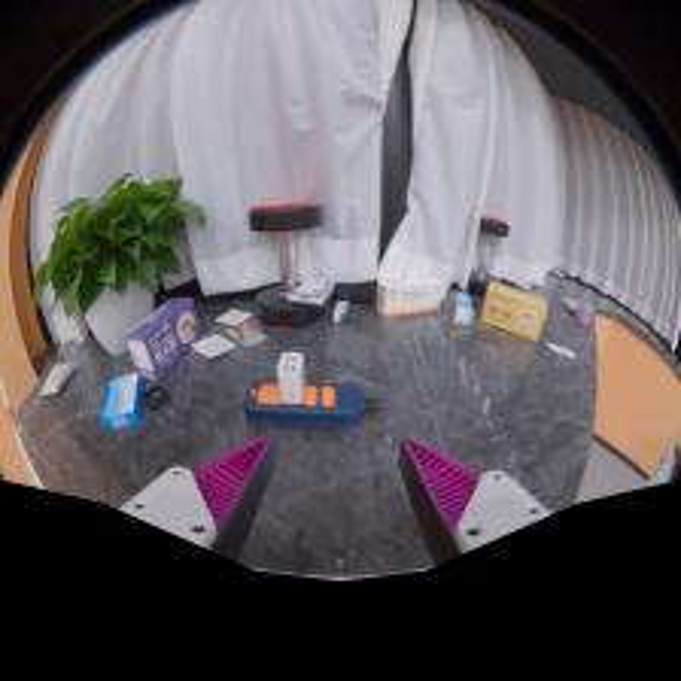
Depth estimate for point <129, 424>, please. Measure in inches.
12.1 inches

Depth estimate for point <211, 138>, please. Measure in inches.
15.4 inches

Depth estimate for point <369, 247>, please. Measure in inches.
24.2 inches

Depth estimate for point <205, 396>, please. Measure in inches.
15.4 inches

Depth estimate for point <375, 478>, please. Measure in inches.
11.1 inches

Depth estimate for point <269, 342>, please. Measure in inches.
21.3 inches

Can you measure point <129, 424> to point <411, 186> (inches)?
30.8 inches

